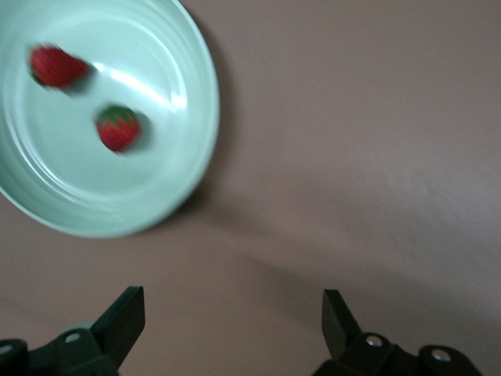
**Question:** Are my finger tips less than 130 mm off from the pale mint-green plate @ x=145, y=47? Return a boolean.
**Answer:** False

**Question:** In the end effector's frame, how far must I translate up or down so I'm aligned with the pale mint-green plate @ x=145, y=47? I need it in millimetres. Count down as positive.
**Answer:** -166

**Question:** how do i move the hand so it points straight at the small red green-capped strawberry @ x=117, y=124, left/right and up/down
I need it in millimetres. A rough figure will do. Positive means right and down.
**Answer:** (-87, -105)

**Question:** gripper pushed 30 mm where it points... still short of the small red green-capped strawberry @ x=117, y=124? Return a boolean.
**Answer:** True

